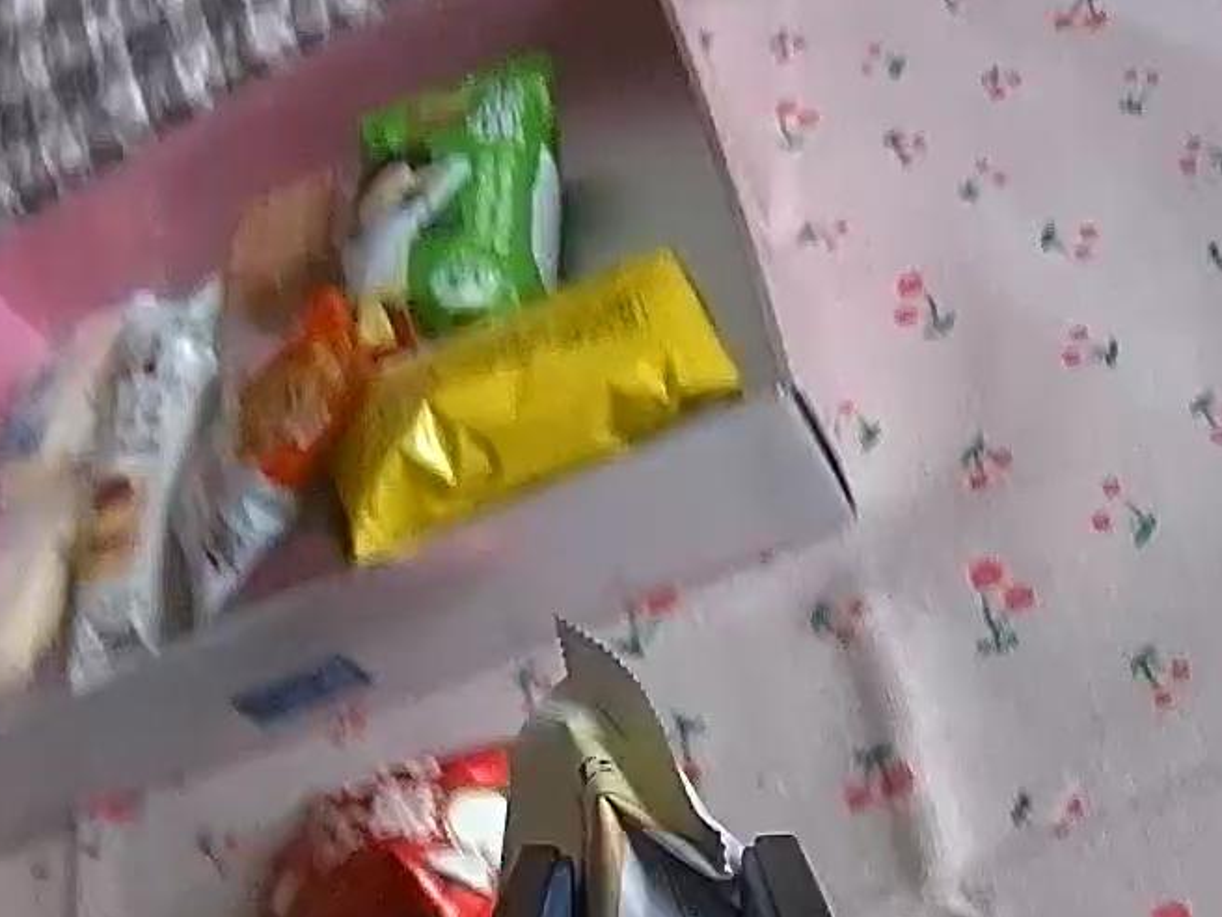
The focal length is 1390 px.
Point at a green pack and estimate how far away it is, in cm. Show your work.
Position in the image: (464, 163)
Edges: (358, 193), (559, 193)
Span in the image = 559 − 358 = 201 px
Actual span ≈ 5.0 cm
Depth = focal length × actual span ÷ span in the image = 1390 × 5.0 ÷ 201 = 34.6 cm
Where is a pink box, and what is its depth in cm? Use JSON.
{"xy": [744, 483], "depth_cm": 26.3}
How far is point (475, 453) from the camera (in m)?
0.253
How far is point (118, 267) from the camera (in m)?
0.422
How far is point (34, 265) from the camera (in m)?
0.416
